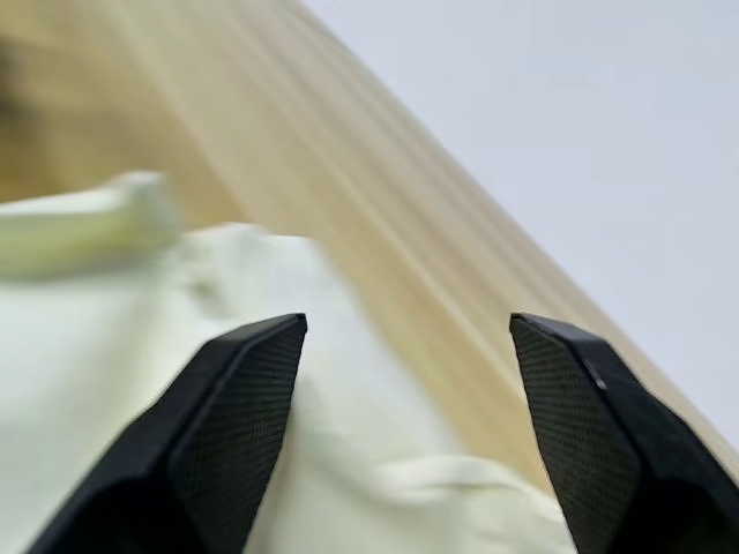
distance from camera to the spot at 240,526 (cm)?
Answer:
6.8 centimetres.
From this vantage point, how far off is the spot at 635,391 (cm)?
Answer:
6.0 centimetres.
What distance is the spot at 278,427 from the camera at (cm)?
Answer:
8.5 centimetres.
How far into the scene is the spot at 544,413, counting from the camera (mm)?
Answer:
80 millimetres.
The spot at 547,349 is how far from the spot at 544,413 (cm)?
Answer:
1.5 centimetres.
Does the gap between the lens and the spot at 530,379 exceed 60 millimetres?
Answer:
Yes.
